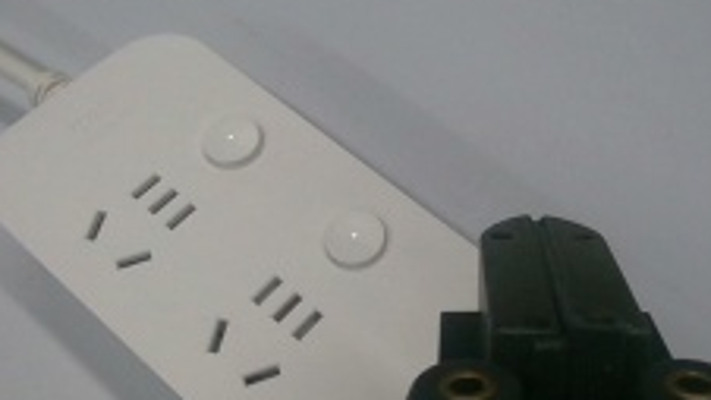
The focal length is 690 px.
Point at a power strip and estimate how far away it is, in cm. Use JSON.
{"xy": [253, 256], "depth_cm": 15.7}
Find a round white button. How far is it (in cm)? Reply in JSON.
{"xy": [357, 234], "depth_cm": 15.9}
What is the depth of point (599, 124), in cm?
21.5
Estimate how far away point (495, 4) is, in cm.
23.6
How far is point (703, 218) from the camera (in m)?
0.202
